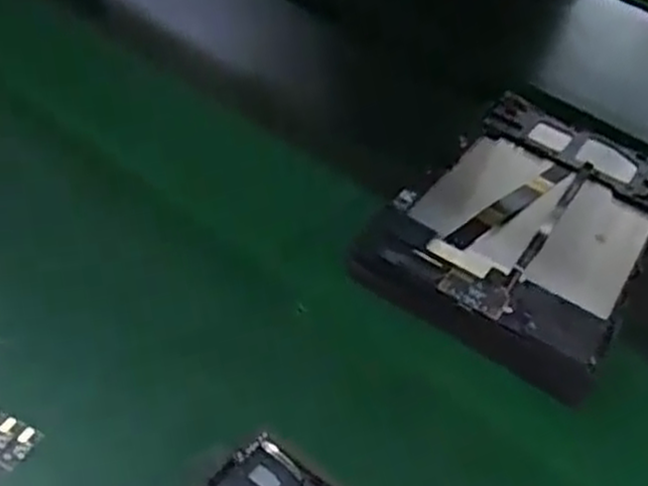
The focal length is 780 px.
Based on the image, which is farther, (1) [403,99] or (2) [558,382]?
(1) [403,99]

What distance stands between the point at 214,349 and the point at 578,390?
196 millimetres

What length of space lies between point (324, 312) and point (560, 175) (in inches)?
8.20

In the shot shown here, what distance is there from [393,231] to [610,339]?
13.7 centimetres

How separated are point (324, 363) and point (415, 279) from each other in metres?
0.069

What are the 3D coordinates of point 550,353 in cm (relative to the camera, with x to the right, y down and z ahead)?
(12.1, 5.9, 41.1)

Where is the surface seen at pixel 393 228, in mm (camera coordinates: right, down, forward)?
(42, -9, 467)

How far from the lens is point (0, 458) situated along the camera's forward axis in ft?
1.111

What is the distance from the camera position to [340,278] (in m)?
0.450

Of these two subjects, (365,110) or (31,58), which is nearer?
(31,58)

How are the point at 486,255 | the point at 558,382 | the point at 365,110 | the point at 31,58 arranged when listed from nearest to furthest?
the point at 558,382 < the point at 486,255 < the point at 31,58 < the point at 365,110

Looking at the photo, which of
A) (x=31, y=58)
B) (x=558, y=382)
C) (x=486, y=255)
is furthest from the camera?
(x=31, y=58)

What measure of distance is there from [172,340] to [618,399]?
24.1cm

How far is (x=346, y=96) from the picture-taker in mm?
1063

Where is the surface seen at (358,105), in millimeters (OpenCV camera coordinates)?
(48, -192, 1084)

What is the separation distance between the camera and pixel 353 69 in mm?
1041

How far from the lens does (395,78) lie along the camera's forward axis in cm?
107.8

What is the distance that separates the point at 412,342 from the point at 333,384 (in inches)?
1.97

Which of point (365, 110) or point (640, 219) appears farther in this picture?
point (365, 110)

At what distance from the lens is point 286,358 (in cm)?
42.7

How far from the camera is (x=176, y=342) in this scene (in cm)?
42.2

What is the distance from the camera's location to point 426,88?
3.644 ft

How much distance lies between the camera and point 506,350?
16.44 inches
